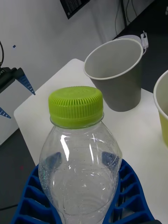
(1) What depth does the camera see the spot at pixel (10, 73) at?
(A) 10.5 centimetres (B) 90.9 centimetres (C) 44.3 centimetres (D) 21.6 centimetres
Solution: (C)
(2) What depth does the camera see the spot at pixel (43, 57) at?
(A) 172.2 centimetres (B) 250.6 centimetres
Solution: (A)
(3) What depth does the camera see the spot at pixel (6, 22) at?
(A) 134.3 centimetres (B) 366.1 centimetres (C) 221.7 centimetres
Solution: (A)
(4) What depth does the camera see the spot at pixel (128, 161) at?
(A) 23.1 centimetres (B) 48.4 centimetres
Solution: (B)
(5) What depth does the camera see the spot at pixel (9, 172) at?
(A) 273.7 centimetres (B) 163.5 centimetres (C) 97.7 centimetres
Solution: (B)
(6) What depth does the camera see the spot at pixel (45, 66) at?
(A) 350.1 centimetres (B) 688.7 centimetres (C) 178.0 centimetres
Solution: (C)
